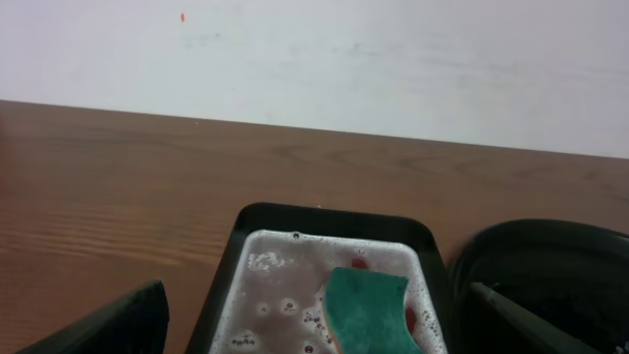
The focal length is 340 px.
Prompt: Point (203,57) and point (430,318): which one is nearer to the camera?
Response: Point (430,318).

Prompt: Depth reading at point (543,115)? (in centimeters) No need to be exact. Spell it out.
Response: Sixty centimetres.

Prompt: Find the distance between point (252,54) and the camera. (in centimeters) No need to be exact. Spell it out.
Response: Fifty-four centimetres.

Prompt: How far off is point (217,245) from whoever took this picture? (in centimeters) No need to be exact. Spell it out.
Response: Thirty-four centimetres.

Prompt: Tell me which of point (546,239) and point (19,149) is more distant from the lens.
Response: Point (19,149).

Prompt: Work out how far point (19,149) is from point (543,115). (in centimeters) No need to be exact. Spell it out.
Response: Eighty-three centimetres.

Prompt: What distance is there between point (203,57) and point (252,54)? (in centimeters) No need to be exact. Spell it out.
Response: Eight centimetres.

